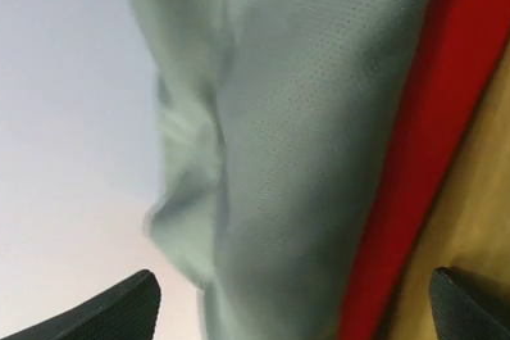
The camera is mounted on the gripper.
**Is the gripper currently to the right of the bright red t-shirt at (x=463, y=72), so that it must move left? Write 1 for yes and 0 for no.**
0

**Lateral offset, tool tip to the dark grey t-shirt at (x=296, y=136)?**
right: 0.2 cm

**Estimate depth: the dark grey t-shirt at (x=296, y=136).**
13.1 cm

